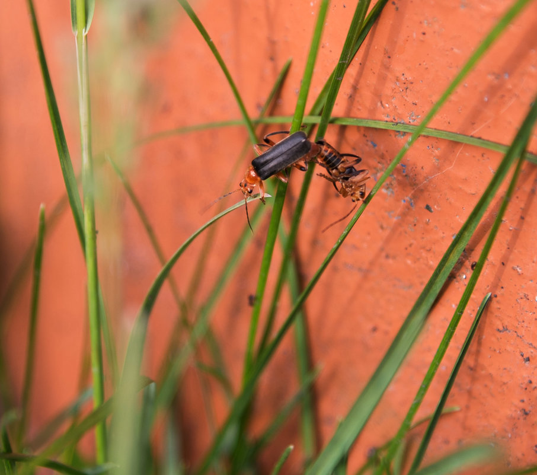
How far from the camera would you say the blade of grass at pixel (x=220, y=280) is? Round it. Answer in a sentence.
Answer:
The camera is separated from the blade of grass at pixel (x=220, y=280) by 0.11 m.
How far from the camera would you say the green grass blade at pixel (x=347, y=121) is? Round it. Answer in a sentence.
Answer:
The camera is separated from the green grass blade at pixel (x=347, y=121) by 0.08 m.
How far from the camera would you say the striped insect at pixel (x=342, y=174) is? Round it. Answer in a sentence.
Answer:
The camera is separated from the striped insect at pixel (x=342, y=174) by 0.09 m.
